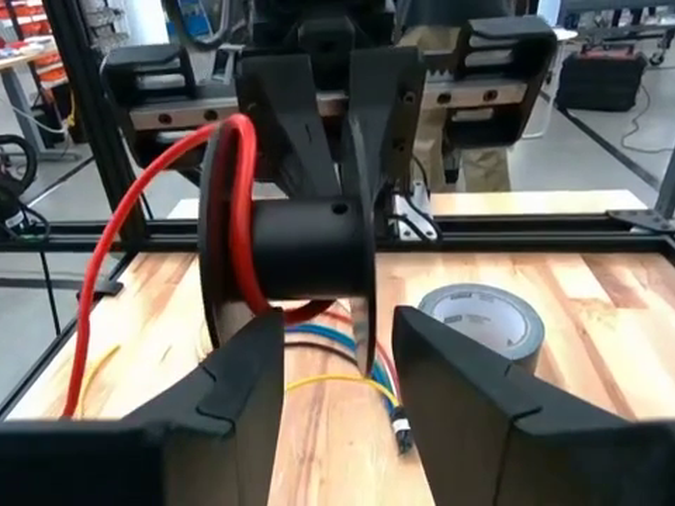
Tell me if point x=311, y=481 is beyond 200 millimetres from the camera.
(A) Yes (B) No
(A)
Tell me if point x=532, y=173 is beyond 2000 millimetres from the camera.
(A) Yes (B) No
(A)
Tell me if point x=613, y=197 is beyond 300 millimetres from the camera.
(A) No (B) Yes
(B)
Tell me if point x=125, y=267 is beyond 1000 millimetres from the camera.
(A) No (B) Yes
(A)
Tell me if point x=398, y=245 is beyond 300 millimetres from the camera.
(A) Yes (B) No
(A)
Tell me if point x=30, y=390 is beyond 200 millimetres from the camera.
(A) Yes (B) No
(A)
